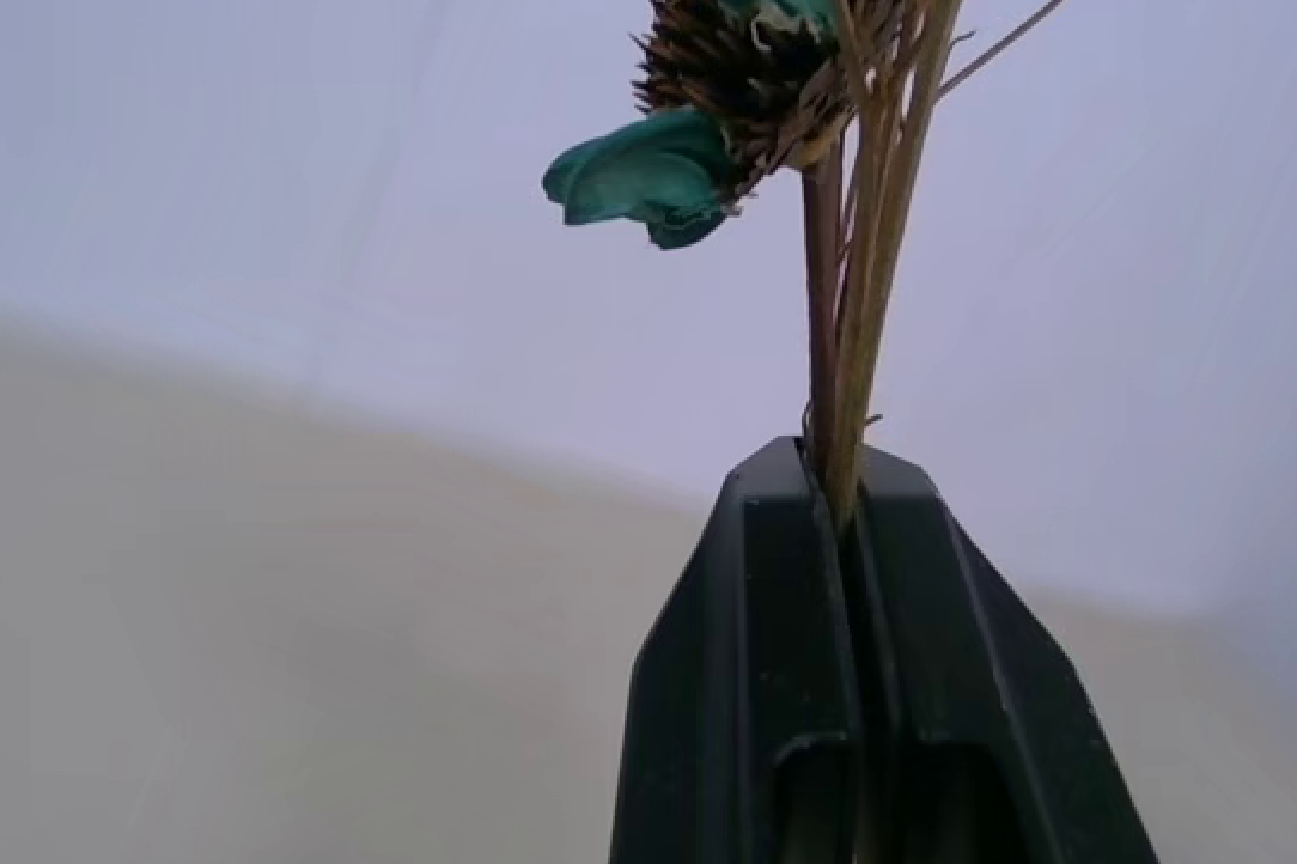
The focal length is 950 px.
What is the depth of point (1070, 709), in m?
0.066
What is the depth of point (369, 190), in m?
0.509
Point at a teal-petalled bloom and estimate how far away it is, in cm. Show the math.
Location: (659, 173)
Edges: (565, 222), (729, 155)
Apparent size = √((729 − 565)² + (222 − 155)²) = 177 px
Real size ≈ 1.9 cm
Depth = focal length × real size ÷ apparent size = 950 × 1.9 ÷ 177 = 10.2 cm
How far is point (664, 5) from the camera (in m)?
0.099
